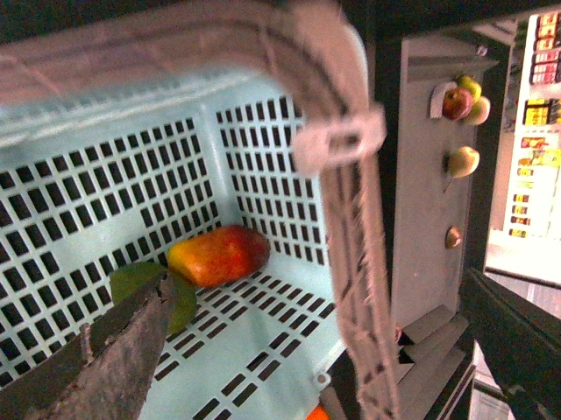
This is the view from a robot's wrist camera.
how far away is the mango near (220, 255) from the camera in this shot
=> Approximately 37.2cm
Check whether the distance from the camera to the handle near (351, 263) is below 7cm.
=> Nope
Which is nearer in depth, the surface at (355, 308) or the surface at (285, 24)?
=> The surface at (285, 24)
I want the depth gap: how far behind the surface at (200, 29) is the surface at (3, 313)?
=> Approximately 20.9cm
